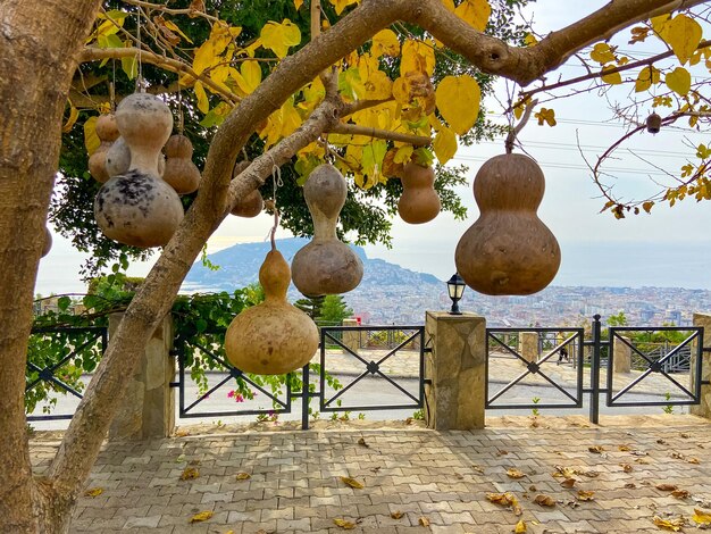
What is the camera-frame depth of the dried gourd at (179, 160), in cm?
205.3
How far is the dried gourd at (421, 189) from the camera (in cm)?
227.1
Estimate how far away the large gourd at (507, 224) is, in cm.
132.4
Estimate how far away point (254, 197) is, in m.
2.37
